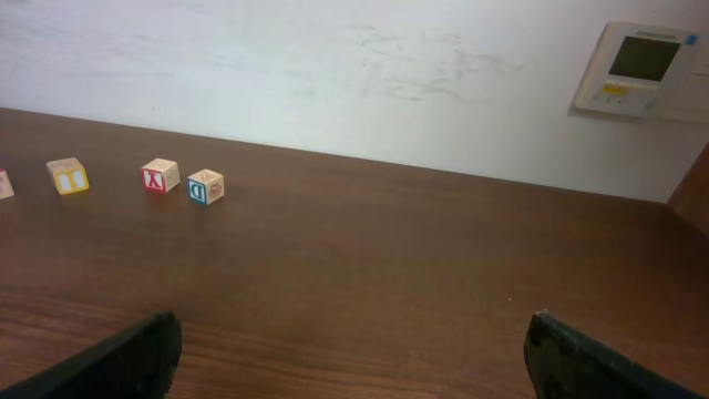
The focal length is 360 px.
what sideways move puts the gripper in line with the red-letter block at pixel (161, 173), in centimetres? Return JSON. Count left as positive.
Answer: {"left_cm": 23.6}
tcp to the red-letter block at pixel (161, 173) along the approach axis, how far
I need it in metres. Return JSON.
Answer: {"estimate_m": 0.338}
